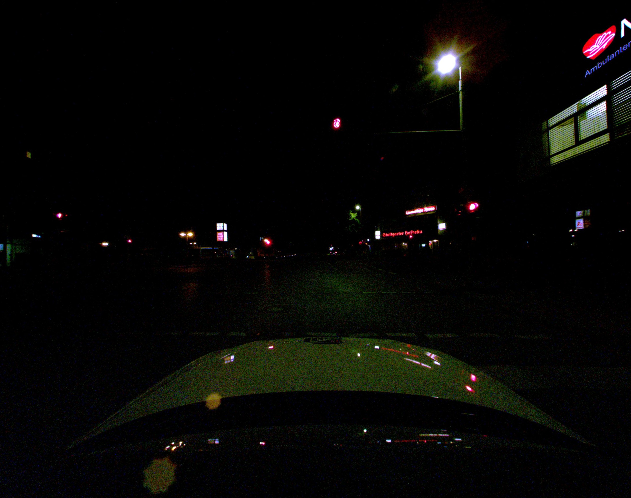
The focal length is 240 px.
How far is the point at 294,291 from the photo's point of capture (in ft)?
28.1

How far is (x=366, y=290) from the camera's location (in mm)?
8717

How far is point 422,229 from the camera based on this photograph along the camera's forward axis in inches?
1370

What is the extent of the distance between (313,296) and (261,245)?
37.1m

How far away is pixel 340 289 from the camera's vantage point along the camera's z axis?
904 centimetres

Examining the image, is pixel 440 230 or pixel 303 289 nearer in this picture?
pixel 303 289

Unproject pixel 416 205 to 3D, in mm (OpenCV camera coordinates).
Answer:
(14519, -6255, 35475)

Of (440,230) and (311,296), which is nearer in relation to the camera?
(311,296)

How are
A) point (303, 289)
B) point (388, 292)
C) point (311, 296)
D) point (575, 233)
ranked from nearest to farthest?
1. point (311, 296)
2. point (388, 292)
3. point (303, 289)
4. point (575, 233)

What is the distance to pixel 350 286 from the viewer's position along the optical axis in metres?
9.67

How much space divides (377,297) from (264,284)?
17.8ft

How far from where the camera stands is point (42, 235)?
2484cm

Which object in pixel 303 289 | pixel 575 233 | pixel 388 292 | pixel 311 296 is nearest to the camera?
pixel 311 296

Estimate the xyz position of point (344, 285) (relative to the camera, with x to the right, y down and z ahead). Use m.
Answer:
(1.03, 1.57, 9.98)

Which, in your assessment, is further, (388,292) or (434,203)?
(434,203)

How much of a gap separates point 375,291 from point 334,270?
901 centimetres

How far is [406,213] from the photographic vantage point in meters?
36.4

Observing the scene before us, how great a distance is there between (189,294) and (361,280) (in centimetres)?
742

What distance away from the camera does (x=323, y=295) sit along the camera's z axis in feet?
25.6

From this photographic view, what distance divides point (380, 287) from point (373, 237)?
4180 centimetres

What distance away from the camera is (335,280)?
1150cm

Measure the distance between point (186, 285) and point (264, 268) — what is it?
10016 millimetres

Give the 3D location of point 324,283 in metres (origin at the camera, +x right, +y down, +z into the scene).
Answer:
(0.18, 1.57, 10.39)
